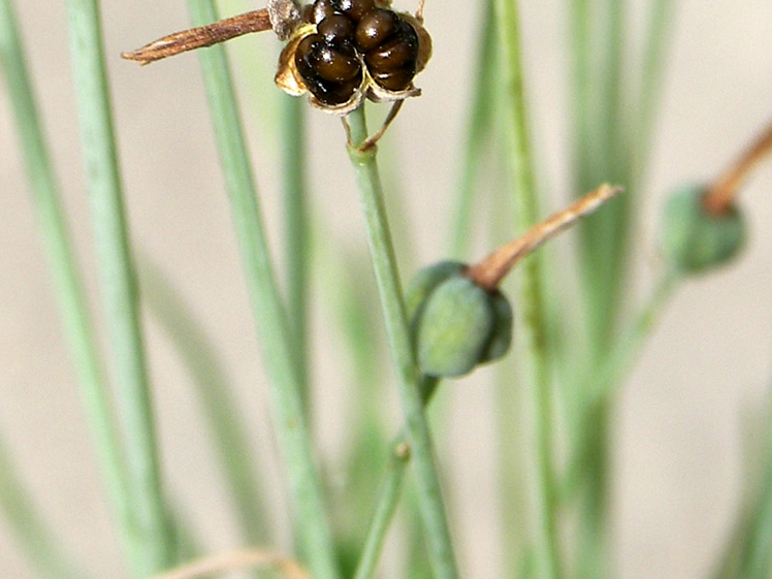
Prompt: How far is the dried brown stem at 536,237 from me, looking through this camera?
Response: around 14.1 centimeters

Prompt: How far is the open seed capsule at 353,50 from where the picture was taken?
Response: around 12.3 centimeters

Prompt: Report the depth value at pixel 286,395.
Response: around 15.1 centimeters

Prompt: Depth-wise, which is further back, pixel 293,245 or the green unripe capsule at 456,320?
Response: pixel 293,245

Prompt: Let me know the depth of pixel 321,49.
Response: around 12.3 centimeters

